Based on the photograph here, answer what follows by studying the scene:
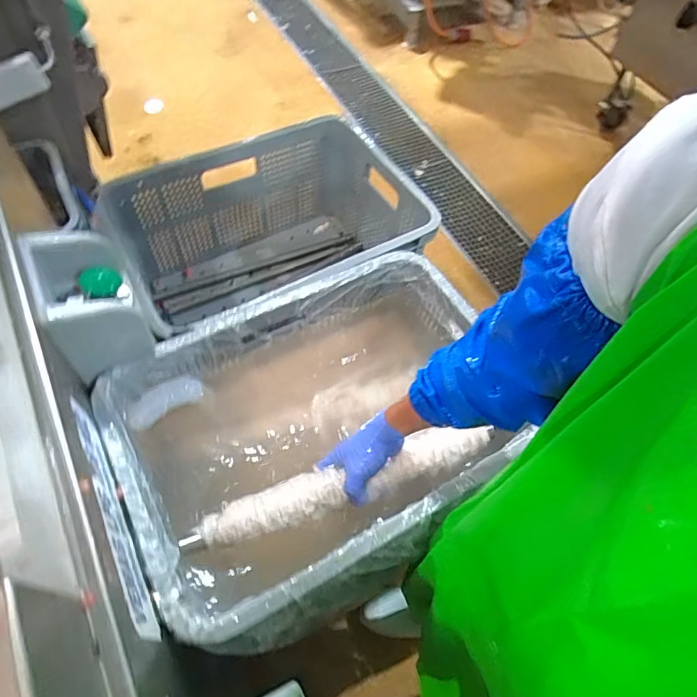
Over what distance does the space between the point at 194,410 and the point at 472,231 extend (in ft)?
5.153

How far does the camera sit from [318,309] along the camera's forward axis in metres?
0.768

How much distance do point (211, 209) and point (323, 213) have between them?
0.280 meters

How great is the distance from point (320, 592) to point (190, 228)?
76.2 cm

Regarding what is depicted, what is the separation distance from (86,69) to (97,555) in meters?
1.500

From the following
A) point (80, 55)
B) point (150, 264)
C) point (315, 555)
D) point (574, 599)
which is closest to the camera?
point (574, 599)

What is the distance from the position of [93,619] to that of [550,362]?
1.290 ft

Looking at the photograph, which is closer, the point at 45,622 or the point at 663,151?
the point at 663,151

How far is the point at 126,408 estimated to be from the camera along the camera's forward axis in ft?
2.237

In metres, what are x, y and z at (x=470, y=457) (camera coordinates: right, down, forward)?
(0.173, 0.155, 0.691)

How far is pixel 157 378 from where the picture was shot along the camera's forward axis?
0.693m

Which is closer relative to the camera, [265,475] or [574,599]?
[574,599]

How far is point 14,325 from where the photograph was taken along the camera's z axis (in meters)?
0.519

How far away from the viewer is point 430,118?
2.490m

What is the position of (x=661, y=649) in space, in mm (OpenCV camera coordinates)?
(143, 137, 222)

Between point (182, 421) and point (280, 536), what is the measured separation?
22.3cm

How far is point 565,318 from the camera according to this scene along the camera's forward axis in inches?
12.45

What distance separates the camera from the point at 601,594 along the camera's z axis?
0.800ft

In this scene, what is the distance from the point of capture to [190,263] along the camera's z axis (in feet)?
3.520

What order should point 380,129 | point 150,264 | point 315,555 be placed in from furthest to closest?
point 380,129
point 150,264
point 315,555

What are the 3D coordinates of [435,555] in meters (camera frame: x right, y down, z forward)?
(0.098, 0.235, 0.553)

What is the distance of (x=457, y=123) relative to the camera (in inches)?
98.72

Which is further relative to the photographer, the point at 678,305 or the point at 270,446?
the point at 270,446
